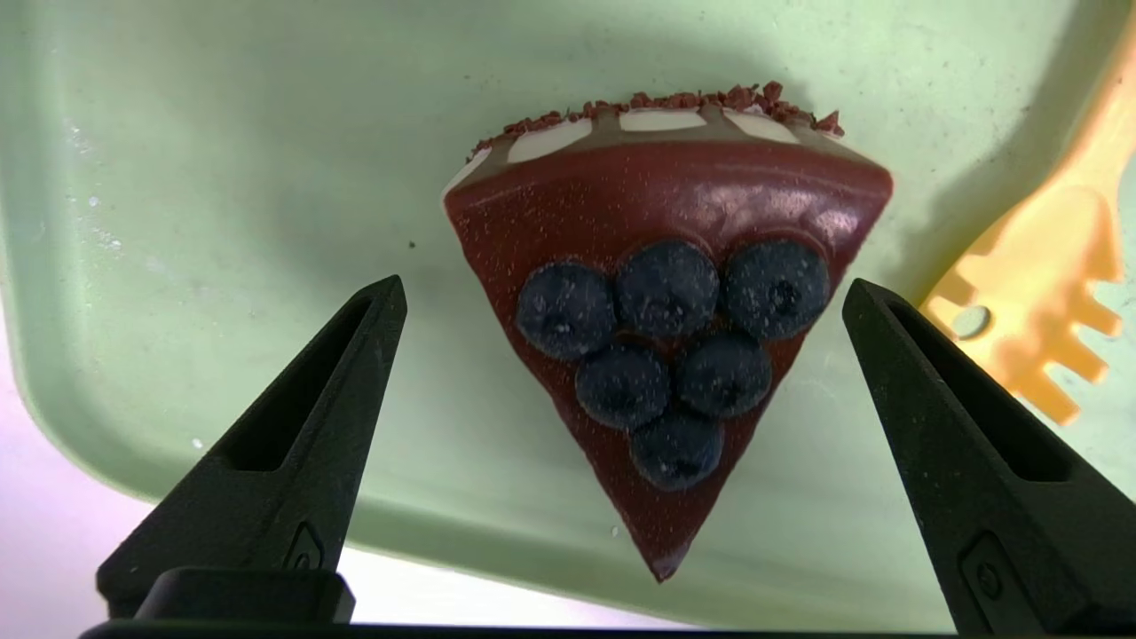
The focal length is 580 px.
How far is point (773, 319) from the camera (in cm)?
8.7
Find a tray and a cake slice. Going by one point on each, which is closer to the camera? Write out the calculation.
Tray: at (222, 177), depth ≈ 13.3 cm
Cake slice: at (666, 311), depth ≈ 8.7 cm
Compare the depths: 8.7 < 13.3
Answer: cake slice
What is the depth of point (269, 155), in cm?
13.1
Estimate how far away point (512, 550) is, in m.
0.169
